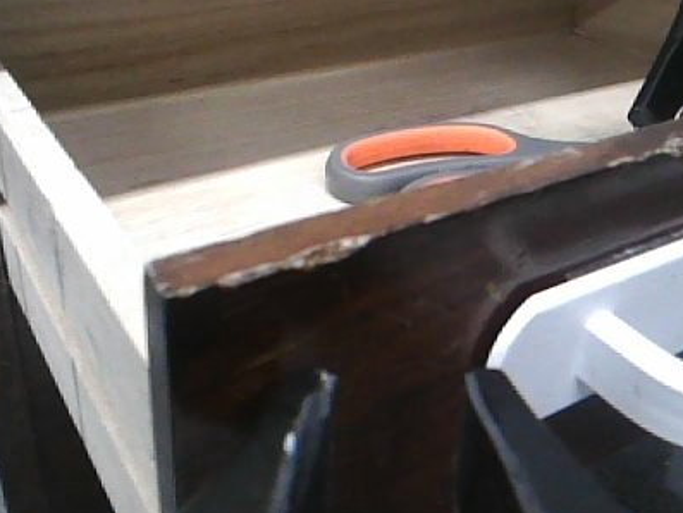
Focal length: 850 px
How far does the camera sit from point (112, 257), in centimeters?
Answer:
It's 15.0 cm away.
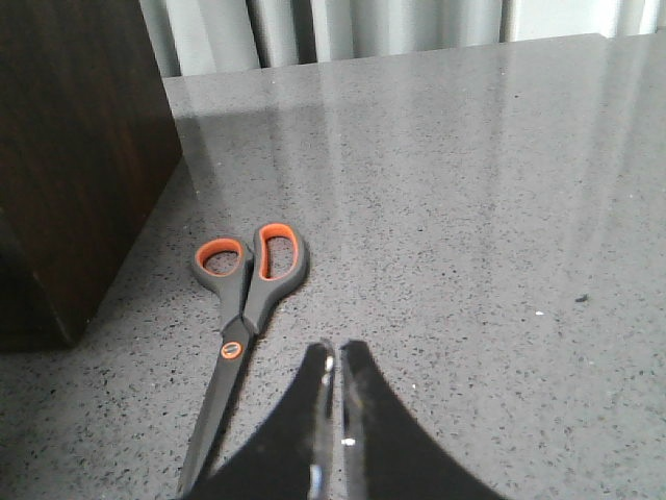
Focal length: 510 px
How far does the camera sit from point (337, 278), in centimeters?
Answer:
It's 32.5 cm away.
